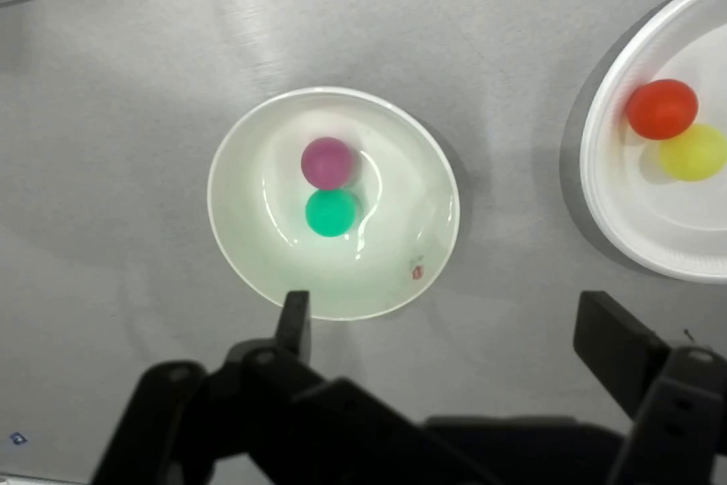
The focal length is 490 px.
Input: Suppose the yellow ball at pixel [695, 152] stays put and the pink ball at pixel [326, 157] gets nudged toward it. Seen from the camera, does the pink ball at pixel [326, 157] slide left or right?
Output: Right
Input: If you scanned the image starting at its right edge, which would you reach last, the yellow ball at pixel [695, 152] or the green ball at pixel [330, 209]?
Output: The green ball
